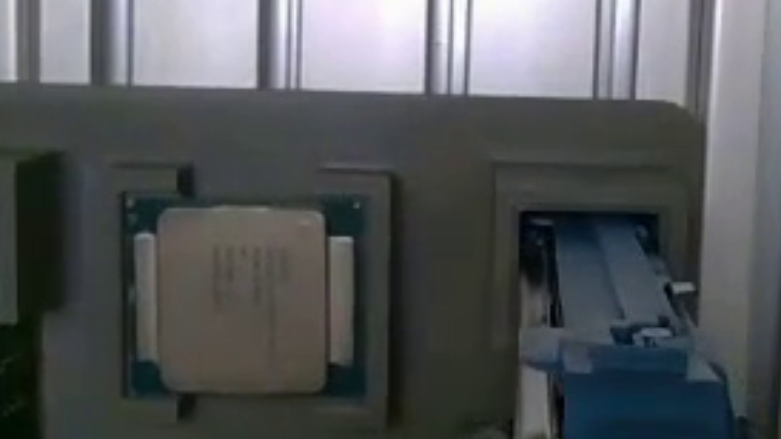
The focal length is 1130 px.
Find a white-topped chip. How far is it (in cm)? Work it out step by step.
Position in the image: (243, 272)
Endpoints: (243, 209), (243, 394)
Size in the image = 394 - 209 = 185 px
True size: about 4.2 cm
Distance from the camera = focal length * true size / size in the image = 1130 * 4.2 / 185 = 25.7 cm
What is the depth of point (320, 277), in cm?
24.5
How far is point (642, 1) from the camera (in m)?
0.262
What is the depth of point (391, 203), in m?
0.252
